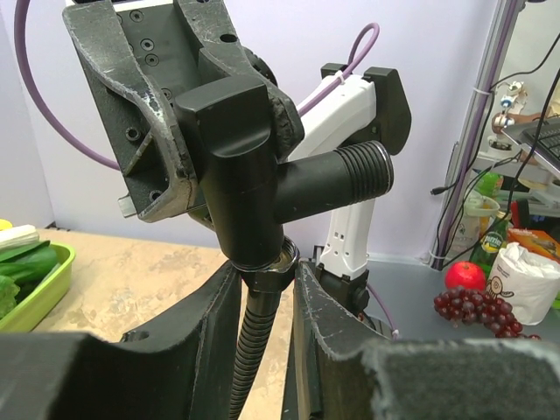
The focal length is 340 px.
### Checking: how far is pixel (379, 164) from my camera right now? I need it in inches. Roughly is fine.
4 inches

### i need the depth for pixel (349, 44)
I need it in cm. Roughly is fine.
68 centimeters

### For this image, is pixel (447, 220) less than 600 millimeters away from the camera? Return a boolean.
false

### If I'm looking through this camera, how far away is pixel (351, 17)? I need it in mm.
661 millimeters

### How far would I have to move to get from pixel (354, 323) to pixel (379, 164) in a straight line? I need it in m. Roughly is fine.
0.05 meters

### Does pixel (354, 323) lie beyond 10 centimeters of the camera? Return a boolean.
false

